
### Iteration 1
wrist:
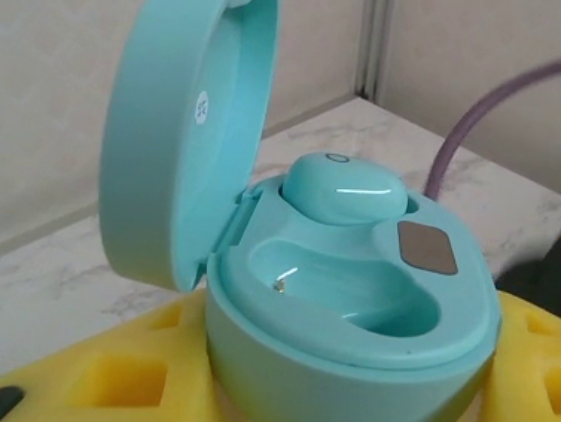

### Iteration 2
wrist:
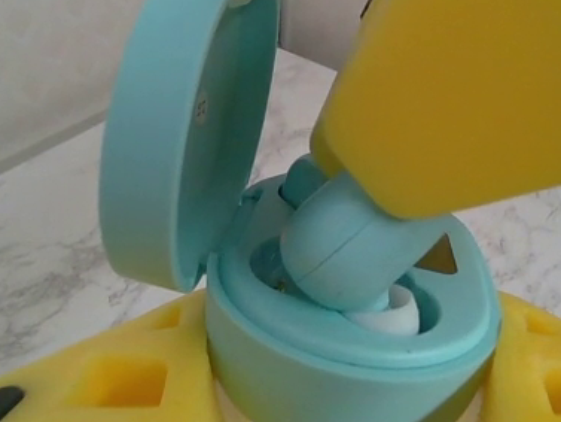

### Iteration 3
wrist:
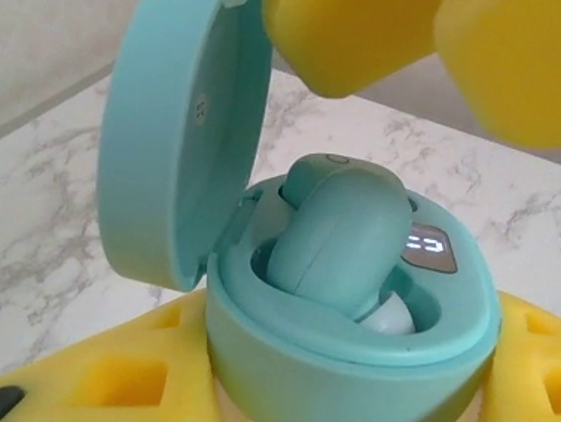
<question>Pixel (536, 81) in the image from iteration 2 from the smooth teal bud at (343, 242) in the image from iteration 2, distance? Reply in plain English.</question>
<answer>distance from pixel (536, 81) in the image from iteration 2 to the smooth teal bud at (343, 242) in the image from iteration 2 is roughly 2.9 cm</answer>
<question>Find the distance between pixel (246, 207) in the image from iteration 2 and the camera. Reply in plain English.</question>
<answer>Seen from the camera, pixel (246, 207) in the image from iteration 2 lies at a depth of 9.4 cm.</answer>
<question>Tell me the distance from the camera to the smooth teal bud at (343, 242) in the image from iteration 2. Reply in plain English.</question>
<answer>In camera coordinates, the smooth teal bud at (343, 242) in the image from iteration 2 has a depth of 6.7 cm.</answer>
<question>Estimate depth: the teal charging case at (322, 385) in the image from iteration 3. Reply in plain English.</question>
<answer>Seen from the camera, the teal charging case at (322, 385) in the image from iteration 3 lies at a depth of 6.7 cm.</answer>
